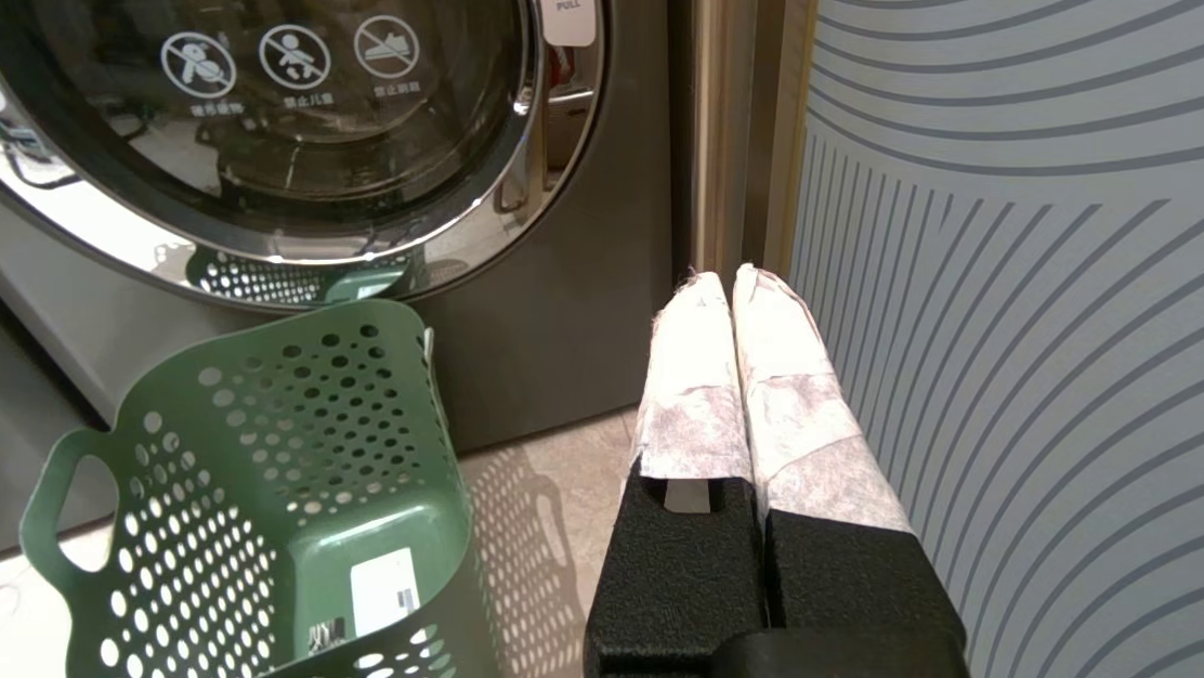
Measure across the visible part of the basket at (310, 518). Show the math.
Real size ≈ 43.2 cm
Edge pixels: (39, 572), (464, 489)
Apparent size = √((464 − 39)² + (572 − 489)²) = 433 px
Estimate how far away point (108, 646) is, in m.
0.521
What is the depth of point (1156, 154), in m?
0.186
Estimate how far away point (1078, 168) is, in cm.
21.0
